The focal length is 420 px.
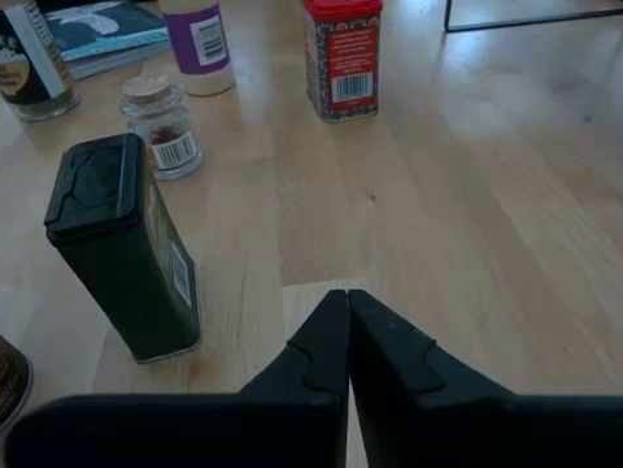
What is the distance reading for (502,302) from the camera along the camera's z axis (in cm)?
20.0

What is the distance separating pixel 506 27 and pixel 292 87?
0.237m

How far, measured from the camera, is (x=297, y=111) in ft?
1.119

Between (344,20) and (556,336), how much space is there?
0.223 metres

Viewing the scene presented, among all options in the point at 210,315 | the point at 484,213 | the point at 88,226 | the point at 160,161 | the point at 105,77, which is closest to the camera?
the point at 88,226

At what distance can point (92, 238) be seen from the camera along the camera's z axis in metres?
0.139

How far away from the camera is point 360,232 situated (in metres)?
0.239

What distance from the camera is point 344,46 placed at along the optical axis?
0.287 m

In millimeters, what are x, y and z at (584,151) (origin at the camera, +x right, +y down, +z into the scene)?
(179, -54, 277)

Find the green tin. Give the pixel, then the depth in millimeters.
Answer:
(130, 247), 145 millimeters

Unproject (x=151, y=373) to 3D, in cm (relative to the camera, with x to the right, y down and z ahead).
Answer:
(-7.2, 6.2, 18.7)

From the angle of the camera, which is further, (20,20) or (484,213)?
(20,20)

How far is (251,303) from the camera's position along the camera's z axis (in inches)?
8.28

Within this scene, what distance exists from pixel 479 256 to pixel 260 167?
0.503 feet

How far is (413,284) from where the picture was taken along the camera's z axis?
21.1 cm

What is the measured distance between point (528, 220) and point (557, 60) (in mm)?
220

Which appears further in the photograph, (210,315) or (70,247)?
(210,315)

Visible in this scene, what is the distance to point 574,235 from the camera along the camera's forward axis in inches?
8.88
